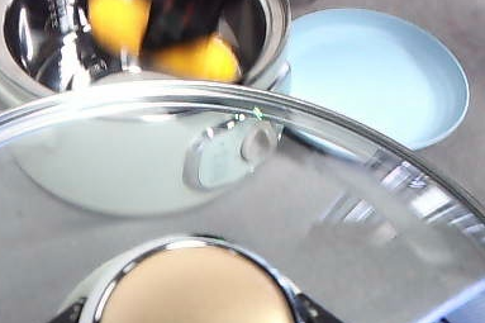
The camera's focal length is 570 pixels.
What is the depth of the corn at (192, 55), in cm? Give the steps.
Actual span ≈ 6.8 cm
Opposite edges: (158, 52), (236, 60)
Apparent span = sqrt((236 - 158)^2 + (60 - 52)^2) = 78 px
Distance = focal length * actual span / apparent span = 570 * 6.8 / 78 = 49.7 cm
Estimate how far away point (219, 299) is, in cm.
10.3
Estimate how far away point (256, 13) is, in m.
0.472
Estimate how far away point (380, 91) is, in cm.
57.9
